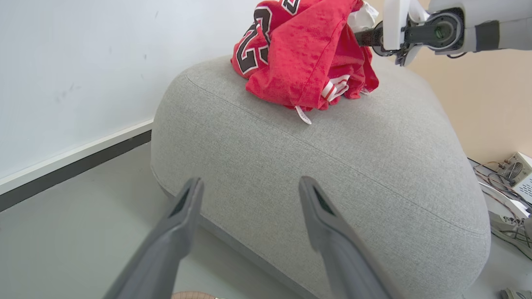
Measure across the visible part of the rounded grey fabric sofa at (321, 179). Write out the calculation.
Actual span ≈ 55.1 cm
Endpoints: (150, 161), (483, 196)
Span in pixels = √((483 − 150)² + (196 − 161)²) = 335 px
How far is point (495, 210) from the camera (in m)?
1.025
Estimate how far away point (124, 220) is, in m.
0.516
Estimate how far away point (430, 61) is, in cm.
130.4
